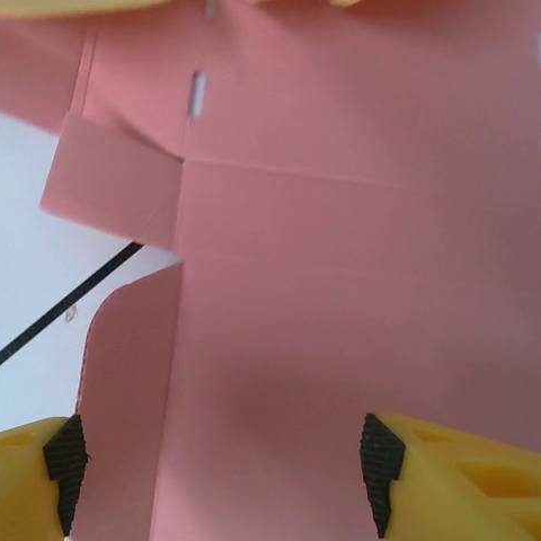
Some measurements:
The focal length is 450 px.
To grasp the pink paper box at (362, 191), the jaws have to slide right.
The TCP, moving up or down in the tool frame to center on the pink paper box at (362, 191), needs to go 2.5 centimeters up.
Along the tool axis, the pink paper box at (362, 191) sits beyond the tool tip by 10.0 centimeters.
